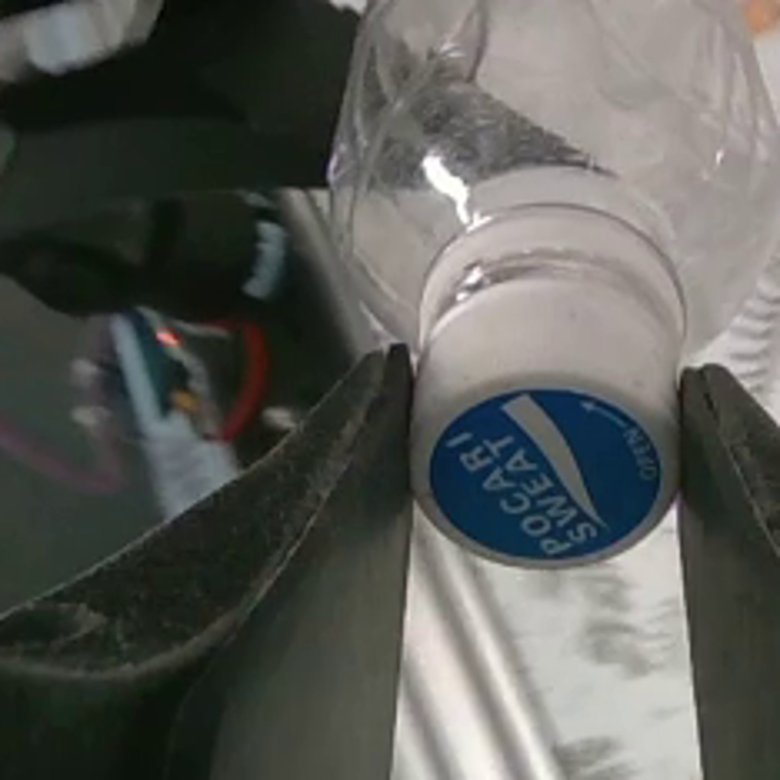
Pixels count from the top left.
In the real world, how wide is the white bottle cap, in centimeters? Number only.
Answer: 2.7
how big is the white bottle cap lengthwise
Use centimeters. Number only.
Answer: 4.0
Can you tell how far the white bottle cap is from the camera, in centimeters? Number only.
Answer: 13.5
